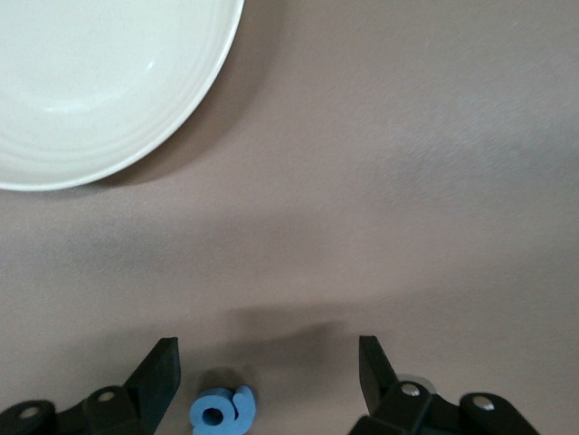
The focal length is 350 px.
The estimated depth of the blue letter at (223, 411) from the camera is 178 millimetres.
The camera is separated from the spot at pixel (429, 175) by 171 millimetres.
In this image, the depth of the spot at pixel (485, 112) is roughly 167 millimetres.
